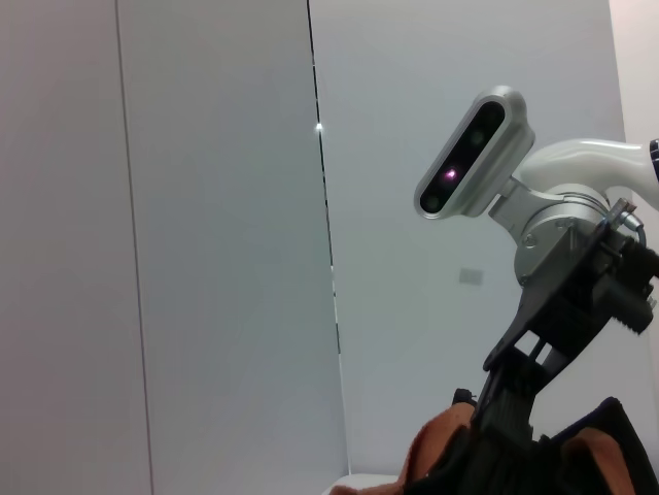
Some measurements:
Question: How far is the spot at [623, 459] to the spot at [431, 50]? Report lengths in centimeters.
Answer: about 68.8 centimeters

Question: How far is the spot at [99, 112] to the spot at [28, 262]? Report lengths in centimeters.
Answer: about 15.2 centimeters

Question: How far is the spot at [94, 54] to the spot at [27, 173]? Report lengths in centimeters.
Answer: about 13.7 centimeters

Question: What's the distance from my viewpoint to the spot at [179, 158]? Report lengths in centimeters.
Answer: about 63.1 centimeters

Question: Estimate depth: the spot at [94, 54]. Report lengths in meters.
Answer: about 0.536 meters

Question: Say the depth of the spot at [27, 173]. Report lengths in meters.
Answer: about 0.458 meters

